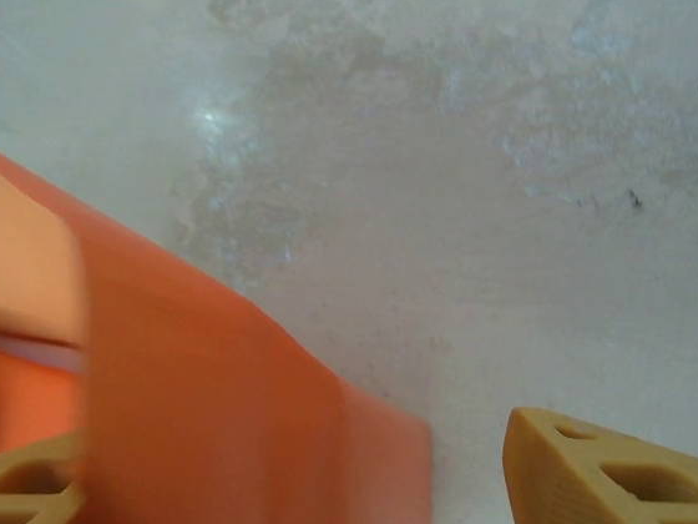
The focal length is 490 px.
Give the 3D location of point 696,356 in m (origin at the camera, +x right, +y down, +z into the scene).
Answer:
(0.151, 0.041, 0.214)

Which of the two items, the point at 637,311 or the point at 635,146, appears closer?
the point at 637,311

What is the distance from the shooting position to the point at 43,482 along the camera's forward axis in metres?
0.073

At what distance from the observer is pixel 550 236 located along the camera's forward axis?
0.246m

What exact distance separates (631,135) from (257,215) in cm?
20.9

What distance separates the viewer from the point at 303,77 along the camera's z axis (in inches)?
12.62

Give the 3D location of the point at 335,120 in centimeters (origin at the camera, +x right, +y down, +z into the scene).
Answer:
(-0.8, -8.8, 30.3)

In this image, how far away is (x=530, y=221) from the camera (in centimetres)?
25.1

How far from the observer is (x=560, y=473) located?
2.84 inches

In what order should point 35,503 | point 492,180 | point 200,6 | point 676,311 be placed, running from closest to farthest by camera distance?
point 35,503 → point 676,311 → point 492,180 → point 200,6

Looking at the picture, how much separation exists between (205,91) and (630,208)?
27.7 cm

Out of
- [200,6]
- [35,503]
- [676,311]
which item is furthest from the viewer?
[200,6]

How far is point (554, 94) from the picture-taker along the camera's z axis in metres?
0.268

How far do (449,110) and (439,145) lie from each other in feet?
0.076

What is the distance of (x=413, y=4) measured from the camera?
31.3 cm

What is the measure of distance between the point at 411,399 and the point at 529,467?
0.529ft

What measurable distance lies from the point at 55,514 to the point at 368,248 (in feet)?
0.727

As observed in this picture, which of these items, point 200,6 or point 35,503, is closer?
point 35,503

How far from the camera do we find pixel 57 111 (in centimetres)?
38.1

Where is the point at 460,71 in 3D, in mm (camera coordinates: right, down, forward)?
(66, -112, 289)

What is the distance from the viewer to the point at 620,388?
218 millimetres

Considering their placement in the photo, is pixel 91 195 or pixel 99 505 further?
pixel 91 195
